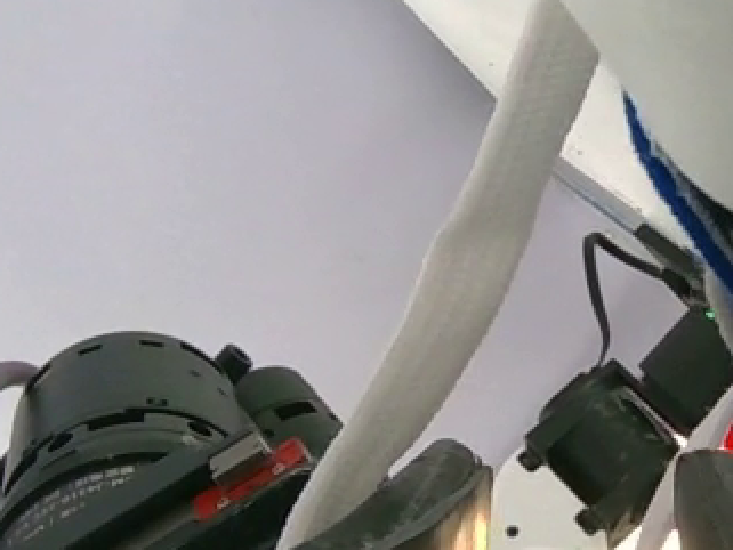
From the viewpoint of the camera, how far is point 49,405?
25.1 cm

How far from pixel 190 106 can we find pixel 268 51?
63 mm

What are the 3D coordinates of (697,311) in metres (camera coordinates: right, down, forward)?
(0.187, 0.020, 0.534)

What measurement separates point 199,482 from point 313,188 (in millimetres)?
581

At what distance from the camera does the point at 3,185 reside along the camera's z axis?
0.695 m

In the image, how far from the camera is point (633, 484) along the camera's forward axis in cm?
49.7

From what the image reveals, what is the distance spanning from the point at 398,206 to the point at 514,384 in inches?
8.31

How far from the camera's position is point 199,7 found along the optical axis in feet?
2.223

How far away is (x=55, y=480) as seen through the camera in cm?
21.4

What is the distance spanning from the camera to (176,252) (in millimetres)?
744

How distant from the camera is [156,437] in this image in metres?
0.224

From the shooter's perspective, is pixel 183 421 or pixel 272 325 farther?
pixel 272 325

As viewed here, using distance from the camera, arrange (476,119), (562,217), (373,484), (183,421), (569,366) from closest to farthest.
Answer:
(373,484), (183,421), (476,119), (562,217), (569,366)

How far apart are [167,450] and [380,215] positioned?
0.562 m

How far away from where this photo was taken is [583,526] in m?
0.495

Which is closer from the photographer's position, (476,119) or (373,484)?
(373,484)

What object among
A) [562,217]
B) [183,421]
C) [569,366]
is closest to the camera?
[183,421]

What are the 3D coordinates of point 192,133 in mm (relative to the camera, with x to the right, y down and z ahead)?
(-110, -94, 711)

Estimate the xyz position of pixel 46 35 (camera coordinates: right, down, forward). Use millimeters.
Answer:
(-187, -145, 664)

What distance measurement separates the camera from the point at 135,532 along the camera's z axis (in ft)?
0.583

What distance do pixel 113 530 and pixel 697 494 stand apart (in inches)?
4.03

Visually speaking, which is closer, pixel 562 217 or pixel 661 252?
pixel 661 252

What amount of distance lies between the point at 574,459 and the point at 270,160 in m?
0.332
